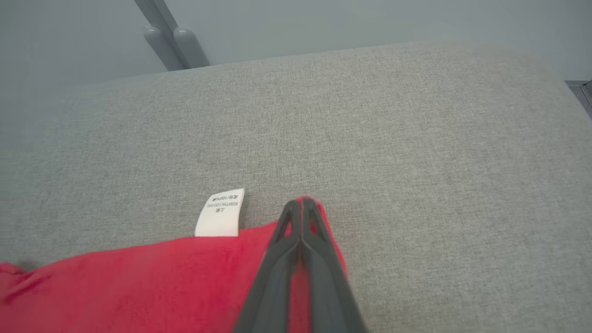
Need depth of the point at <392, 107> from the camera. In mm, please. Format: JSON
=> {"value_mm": 183}
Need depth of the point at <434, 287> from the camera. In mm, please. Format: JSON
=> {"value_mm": 132}
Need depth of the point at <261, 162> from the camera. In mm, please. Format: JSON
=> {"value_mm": 167}
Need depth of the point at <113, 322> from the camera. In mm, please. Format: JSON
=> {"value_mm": 121}
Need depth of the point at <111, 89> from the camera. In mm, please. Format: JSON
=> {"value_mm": 214}
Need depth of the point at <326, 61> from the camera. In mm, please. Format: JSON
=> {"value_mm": 210}
